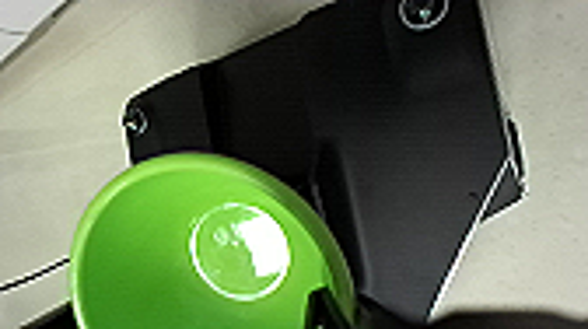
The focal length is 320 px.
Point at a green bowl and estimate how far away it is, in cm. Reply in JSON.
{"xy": [208, 253], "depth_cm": 17.5}
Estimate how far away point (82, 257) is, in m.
0.141
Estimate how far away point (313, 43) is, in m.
0.437
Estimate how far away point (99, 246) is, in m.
0.147
